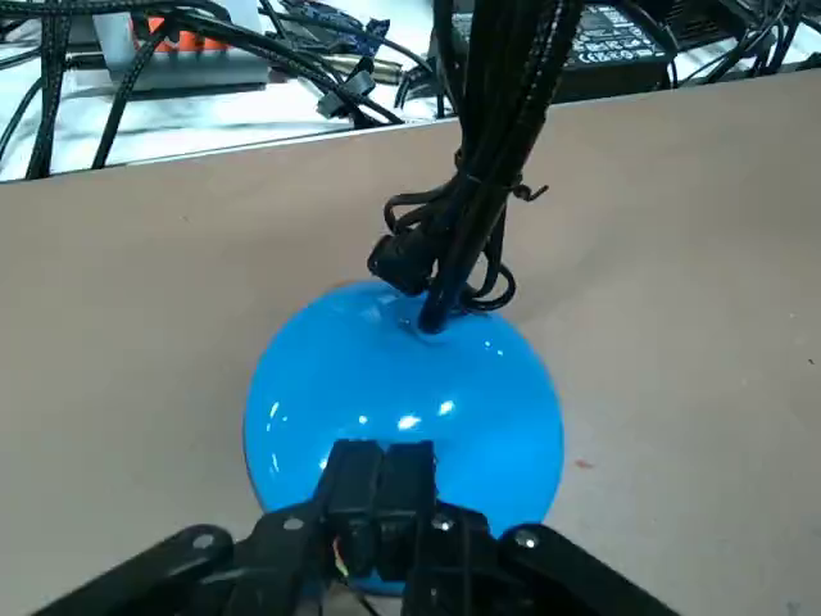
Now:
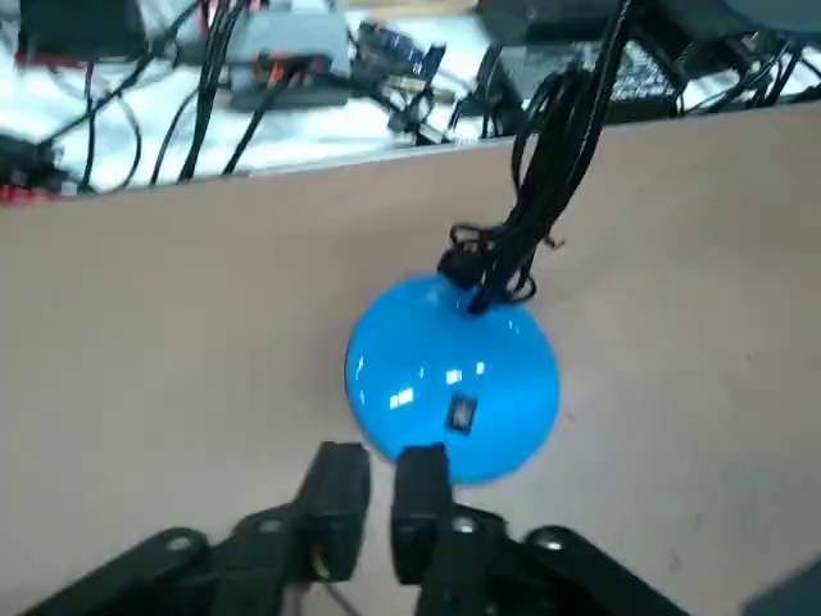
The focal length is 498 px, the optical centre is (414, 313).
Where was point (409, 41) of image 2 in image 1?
[343, 15]
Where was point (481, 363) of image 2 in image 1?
[448, 399]
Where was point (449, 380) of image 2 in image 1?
[403, 426]
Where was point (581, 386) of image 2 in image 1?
[592, 421]
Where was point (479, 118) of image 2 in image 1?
[432, 97]
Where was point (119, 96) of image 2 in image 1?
out of view
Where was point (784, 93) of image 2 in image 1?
[786, 61]
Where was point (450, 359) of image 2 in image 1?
[402, 396]
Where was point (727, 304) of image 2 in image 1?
[769, 297]
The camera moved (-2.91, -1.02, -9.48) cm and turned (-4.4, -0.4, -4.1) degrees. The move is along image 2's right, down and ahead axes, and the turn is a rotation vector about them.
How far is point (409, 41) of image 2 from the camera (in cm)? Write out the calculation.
Same point in image 1: (343, 15)
Lens distortion: small
With the camera's turn undone = (343, 15) rotated by (4.4, 0.4, 4.1) degrees = (367, -44)
Disparity in y = -44 - 41 = -85 px
Pixels from centre = -44 - 313 = -357 px
Depth = (focal length * move down - pixels from centre * move ahead) / disparity = (498 * (-1.02) - (-357) * (-9.48)) / (-85) = (-507.96 - 3384.36) / (-85) = -3892.32 / (-85) = 45.8 cm
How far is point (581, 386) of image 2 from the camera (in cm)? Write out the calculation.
Same point in image 1: (592, 421)
Lens distortion: small
With the camera's turn undone = (592, 421) rotated by (4.4, 0.4, 4.1) degrees = (587, 394)
Disparity in y = 394 - 386 = 8 px, too small to triangulate
Depth ~ 34.0 cm
